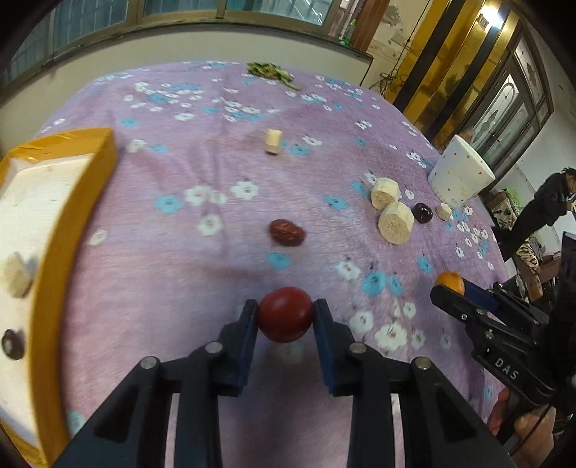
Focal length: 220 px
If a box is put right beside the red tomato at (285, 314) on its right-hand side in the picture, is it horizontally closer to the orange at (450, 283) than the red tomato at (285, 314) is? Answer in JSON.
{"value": "yes"}
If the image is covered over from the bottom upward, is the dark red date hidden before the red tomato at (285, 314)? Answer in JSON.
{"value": "no"}
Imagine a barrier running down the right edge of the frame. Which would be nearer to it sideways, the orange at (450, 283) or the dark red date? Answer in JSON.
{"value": "the orange"}
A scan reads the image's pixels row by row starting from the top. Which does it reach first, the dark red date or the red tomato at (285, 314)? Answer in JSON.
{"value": "the dark red date"}
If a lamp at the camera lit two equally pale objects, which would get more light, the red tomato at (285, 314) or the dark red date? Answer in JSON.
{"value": "the red tomato"}
